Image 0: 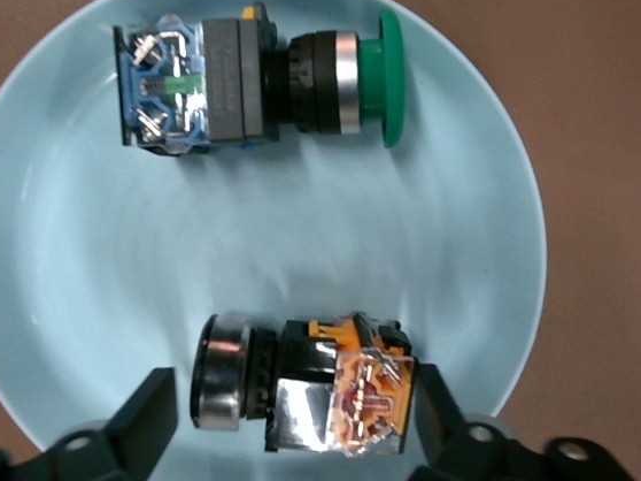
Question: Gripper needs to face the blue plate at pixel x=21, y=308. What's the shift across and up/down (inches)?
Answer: left by 3.7; up by 1.1

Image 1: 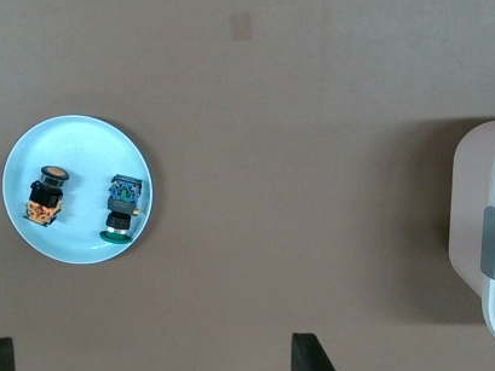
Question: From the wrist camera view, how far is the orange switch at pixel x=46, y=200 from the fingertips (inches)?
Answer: 16.7

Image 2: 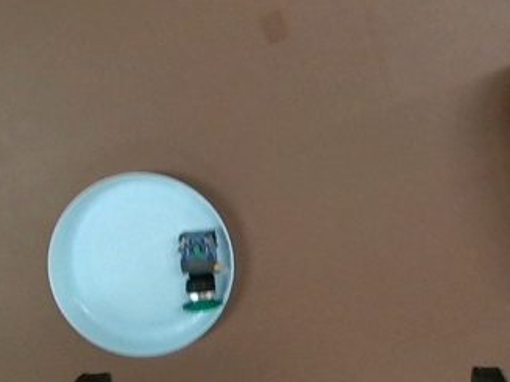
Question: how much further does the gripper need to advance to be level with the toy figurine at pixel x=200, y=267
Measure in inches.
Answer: 16.6

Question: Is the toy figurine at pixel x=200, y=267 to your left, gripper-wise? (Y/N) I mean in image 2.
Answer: Y

